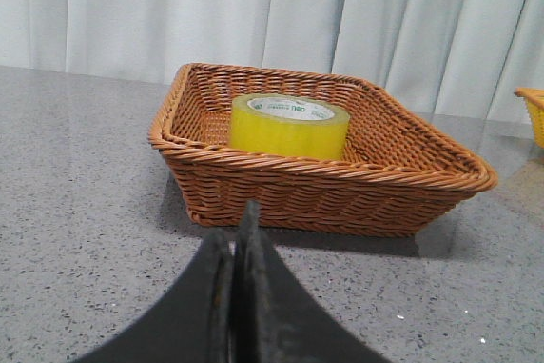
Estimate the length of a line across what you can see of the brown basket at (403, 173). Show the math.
Physical size ~ 23.9 cm
Edges: (149, 141), (484, 161)
Size in the image = sqrt((484 - 149)**2 + (161 - 141)**2) = 336 px
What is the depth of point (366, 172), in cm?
29.6
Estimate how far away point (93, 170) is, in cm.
41.4
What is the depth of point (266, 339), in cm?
7.0
